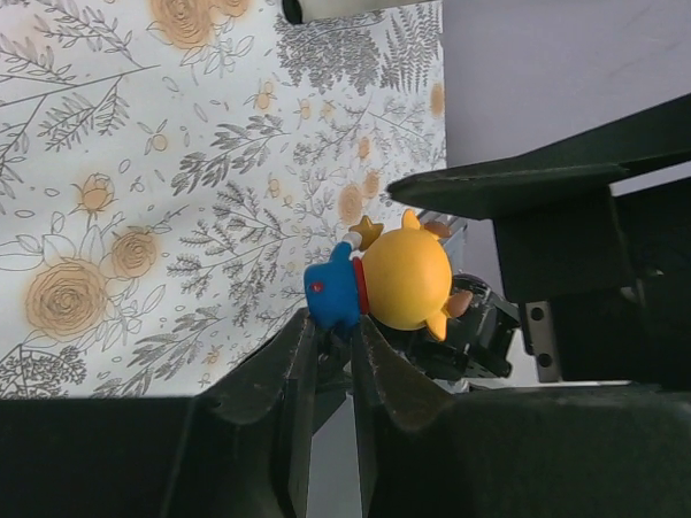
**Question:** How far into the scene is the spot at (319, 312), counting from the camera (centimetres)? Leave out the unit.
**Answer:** 12.9

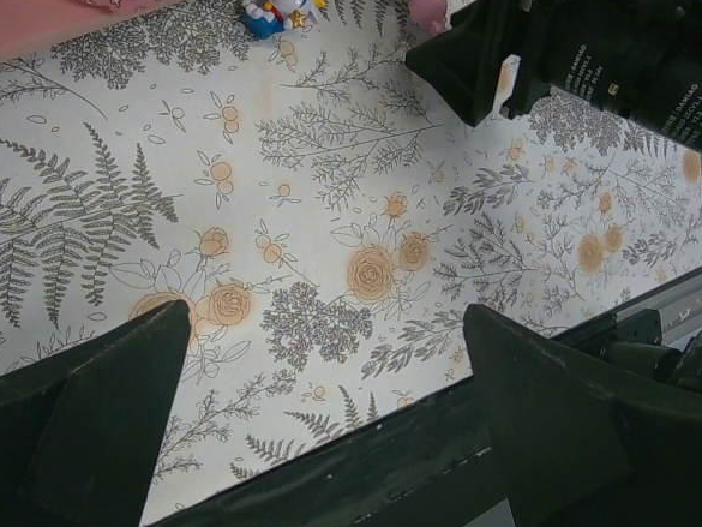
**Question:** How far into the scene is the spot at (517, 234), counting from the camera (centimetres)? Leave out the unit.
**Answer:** 42.2

